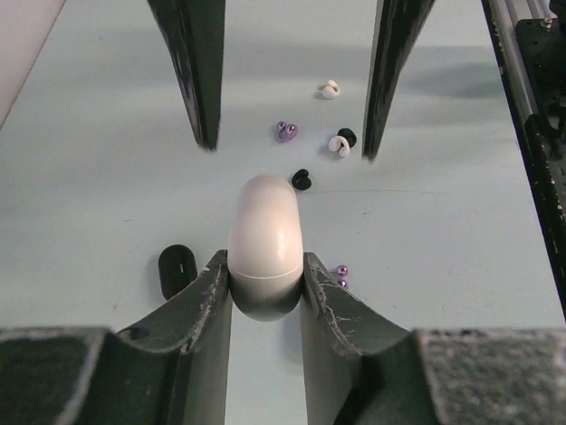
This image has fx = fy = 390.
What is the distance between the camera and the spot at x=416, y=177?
The distance between the lens and the spot at x=416, y=177 is 46.1 centimeters.
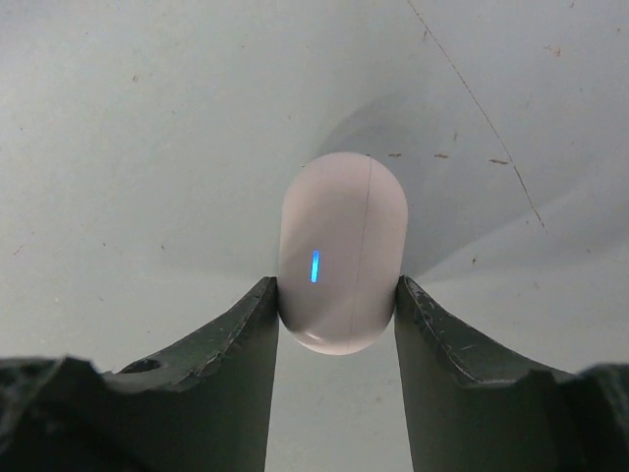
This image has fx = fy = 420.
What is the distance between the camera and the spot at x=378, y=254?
The distance between the lens and the spot at x=378, y=254 is 12.9 centimeters.
